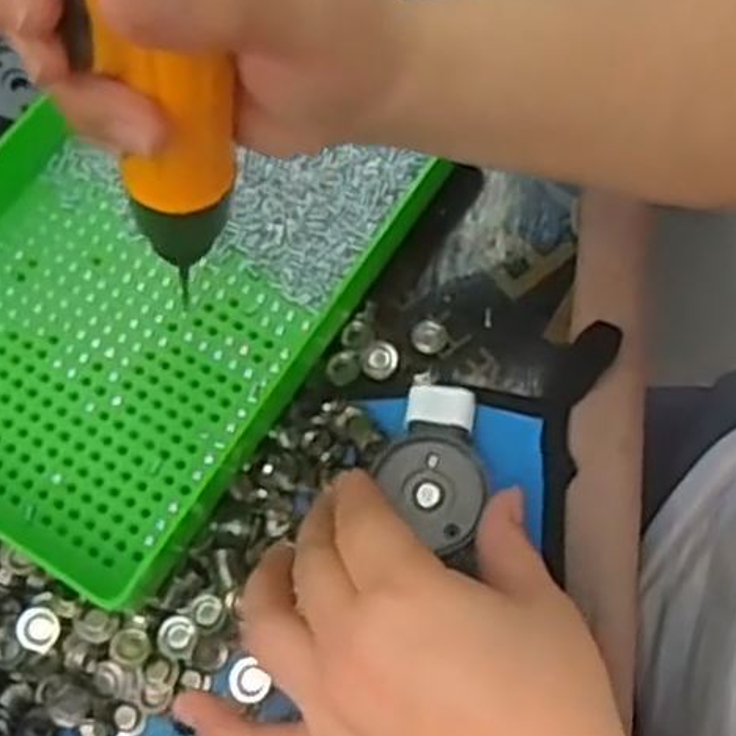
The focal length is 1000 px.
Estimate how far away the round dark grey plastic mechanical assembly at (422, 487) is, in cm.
36.9
